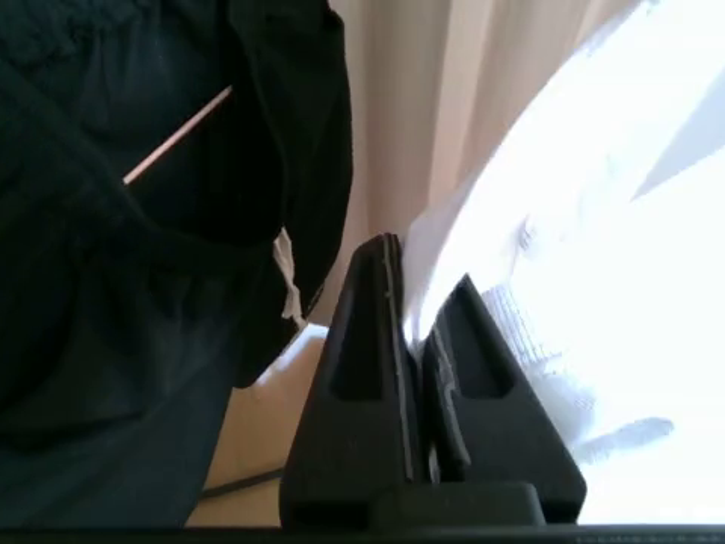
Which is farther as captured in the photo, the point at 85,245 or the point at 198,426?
the point at 198,426

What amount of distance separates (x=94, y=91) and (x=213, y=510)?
3.514 feet

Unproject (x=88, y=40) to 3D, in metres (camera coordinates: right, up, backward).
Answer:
(-0.148, 0.125, -0.263)

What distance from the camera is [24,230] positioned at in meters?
0.226

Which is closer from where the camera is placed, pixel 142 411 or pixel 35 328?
pixel 35 328

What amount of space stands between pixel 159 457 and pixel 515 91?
814mm

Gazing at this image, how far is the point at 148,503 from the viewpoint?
0.387 metres

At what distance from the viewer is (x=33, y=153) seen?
0.217m

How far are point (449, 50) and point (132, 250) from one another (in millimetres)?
661

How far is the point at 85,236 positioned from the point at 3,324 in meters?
0.055

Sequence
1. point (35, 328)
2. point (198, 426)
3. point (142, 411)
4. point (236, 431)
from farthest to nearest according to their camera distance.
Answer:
point (236, 431), point (198, 426), point (142, 411), point (35, 328)

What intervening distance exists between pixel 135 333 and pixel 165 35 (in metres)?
0.187

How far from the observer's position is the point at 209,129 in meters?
0.353

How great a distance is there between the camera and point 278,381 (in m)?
1.297

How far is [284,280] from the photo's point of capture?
1.393 ft

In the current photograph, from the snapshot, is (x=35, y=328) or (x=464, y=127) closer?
(x=35, y=328)

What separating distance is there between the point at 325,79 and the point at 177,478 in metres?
0.348

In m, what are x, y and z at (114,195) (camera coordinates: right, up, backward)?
(-0.121, 0.037, -0.239)

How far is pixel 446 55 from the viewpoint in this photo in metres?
0.767

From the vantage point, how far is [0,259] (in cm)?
22.2

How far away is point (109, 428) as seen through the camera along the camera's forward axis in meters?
0.305

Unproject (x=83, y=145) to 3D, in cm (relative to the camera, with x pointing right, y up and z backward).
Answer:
(-13.0, 5.9, -22.8)

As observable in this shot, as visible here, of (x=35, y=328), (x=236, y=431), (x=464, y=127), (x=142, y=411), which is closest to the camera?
(x=35, y=328)
